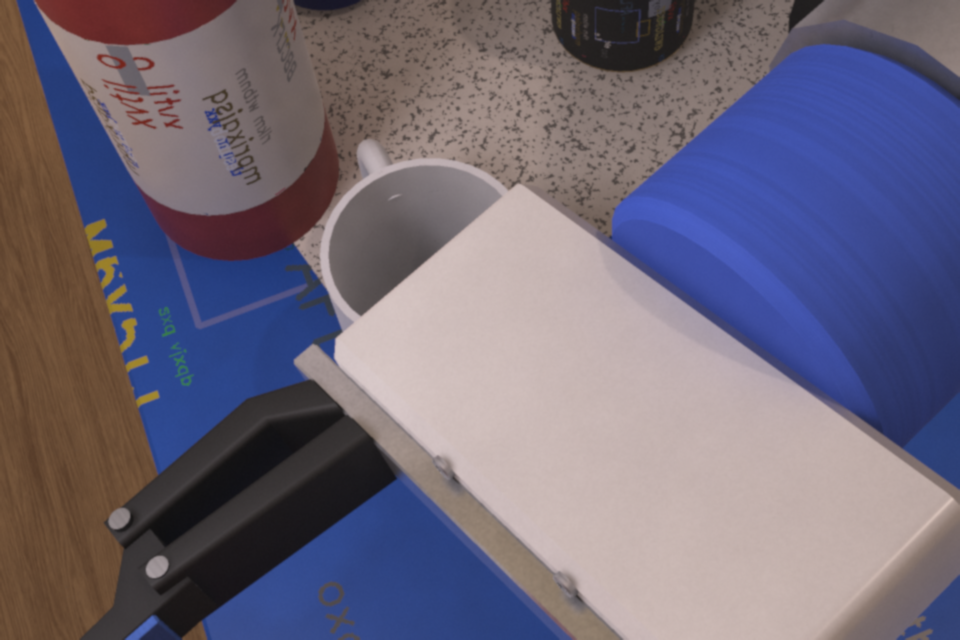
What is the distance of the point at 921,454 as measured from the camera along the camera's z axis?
558 mm

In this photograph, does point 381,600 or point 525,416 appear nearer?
point 525,416

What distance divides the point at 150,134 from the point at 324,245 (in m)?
0.087

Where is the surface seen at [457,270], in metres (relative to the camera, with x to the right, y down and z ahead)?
(-0.004, -0.010, 0.279)

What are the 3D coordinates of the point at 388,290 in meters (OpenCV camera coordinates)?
(-0.038, -0.012, 0.580)

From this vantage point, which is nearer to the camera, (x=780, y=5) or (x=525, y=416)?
(x=525, y=416)

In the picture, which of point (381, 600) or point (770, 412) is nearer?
point (770, 412)

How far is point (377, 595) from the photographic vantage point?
1.800ft

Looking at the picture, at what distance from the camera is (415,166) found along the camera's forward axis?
512 mm

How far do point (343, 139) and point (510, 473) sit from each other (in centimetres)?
41.4

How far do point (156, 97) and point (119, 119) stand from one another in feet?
0.097

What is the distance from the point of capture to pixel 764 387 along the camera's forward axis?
0.245 meters

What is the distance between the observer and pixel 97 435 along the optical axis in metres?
1.590

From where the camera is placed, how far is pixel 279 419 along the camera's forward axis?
0.909 ft

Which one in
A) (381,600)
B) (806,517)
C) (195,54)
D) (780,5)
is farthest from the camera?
(780,5)

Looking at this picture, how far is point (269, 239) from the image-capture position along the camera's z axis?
1.996 ft

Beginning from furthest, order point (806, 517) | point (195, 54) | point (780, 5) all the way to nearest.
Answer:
point (780, 5)
point (195, 54)
point (806, 517)

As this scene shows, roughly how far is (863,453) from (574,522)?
0.162ft

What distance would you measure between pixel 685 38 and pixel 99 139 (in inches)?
10.82

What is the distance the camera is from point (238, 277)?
615 millimetres

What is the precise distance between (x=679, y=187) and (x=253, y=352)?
373mm

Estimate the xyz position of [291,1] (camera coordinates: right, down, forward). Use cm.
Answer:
(-7.2, -12.1, 53.5)

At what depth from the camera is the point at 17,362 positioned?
163.7 centimetres
